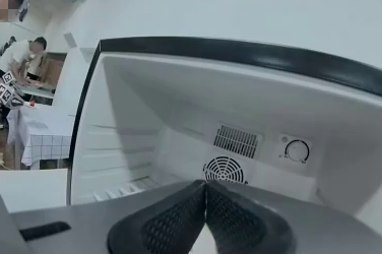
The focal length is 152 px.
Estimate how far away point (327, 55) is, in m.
0.09
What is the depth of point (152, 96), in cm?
31.5
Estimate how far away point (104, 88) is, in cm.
21.7
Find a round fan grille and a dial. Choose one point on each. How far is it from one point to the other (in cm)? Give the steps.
Round fan grille: pixel (225, 169), depth ≈ 30.4 cm
Dial: pixel (297, 150), depth ≈ 26.0 cm
Offset in the image plane ≈ 14.0 cm
Depth offset = 30.4 − 26.0 = 4.4 cm
Total distance = √(offset in the image plane² + depth offset²) = √(14.0² + 4.4²) = 14.7 cm
